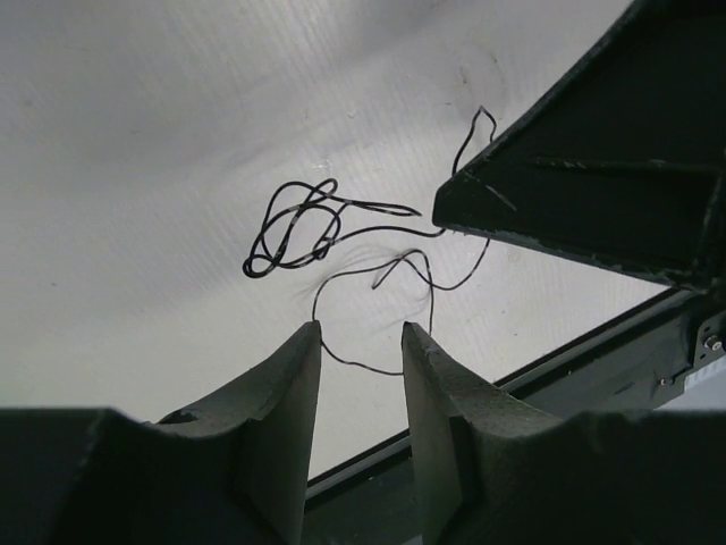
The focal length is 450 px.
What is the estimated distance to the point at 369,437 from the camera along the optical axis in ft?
1.127

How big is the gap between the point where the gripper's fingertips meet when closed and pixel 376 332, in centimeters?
13.7

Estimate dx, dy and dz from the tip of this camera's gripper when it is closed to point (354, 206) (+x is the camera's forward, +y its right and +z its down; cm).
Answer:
(8.3, -0.4, -5.5)

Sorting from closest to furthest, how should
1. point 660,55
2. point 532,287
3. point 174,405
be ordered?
point 660,55 → point 174,405 → point 532,287

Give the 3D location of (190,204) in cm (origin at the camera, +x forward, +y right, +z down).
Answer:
(20.7, -8.2, -3.5)

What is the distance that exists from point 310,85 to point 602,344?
1.036 feet

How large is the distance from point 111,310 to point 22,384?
0.066m

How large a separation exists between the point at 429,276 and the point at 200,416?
0.213 m

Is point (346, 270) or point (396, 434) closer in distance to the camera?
point (346, 270)

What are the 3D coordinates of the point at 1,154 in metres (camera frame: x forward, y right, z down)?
(0.174, -0.144, -0.049)

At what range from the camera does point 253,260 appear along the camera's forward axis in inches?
9.13

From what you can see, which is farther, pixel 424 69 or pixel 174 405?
pixel 174 405

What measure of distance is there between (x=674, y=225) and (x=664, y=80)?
0.033m

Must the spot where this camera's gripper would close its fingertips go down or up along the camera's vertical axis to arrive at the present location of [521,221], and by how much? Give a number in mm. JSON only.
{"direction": "up", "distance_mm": 33}

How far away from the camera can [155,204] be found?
20.2cm

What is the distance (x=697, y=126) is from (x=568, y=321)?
26.8cm

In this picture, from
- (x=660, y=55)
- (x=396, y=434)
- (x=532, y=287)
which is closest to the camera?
(x=660, y=55)

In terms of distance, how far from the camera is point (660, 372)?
0.417 meters

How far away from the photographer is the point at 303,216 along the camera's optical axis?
0.227 metres

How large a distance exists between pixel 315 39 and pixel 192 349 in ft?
0.565

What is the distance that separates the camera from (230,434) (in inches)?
2.25

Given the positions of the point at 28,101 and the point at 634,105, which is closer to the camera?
the point at 634,105

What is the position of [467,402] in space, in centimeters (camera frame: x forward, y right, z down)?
(8.0, 1.8, 2.2)

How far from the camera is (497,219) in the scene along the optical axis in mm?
131

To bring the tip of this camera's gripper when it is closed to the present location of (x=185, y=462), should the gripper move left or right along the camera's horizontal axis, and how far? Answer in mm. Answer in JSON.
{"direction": "left", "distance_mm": 17}

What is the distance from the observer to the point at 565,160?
0.114m

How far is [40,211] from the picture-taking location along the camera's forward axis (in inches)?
7.45
